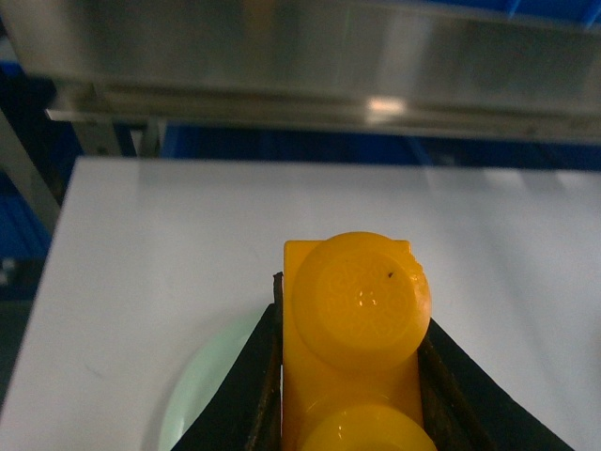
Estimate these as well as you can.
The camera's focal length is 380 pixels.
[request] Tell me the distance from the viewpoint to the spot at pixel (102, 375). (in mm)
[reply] Roughly 260 mm.
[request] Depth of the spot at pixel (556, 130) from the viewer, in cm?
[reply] Roughly 36.7 cm.
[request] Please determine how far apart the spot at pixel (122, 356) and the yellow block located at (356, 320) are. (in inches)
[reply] Roughly 10.0 in.
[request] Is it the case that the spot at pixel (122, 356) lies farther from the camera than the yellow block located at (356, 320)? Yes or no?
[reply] Yes.
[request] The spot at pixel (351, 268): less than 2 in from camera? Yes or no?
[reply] No.
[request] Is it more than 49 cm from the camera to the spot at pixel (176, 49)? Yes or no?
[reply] No.
